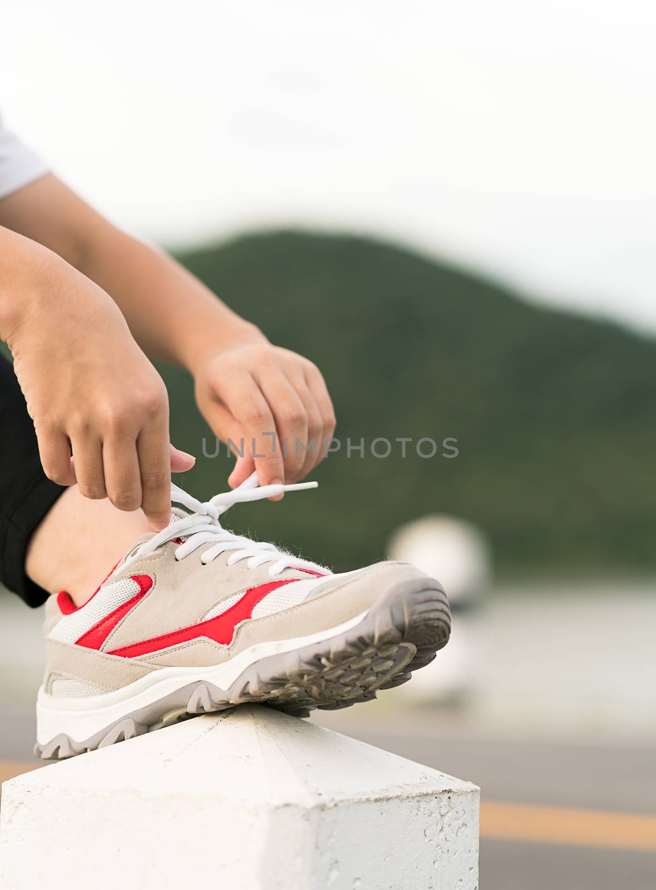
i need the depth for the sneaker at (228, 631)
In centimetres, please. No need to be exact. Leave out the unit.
90
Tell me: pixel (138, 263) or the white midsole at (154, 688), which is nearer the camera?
white midsole at (154, 688)
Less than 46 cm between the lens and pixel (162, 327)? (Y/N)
N
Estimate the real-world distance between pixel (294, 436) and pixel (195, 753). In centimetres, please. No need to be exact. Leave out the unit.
25
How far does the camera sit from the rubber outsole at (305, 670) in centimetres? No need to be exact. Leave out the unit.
86
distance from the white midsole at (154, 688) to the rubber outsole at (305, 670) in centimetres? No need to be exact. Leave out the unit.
13
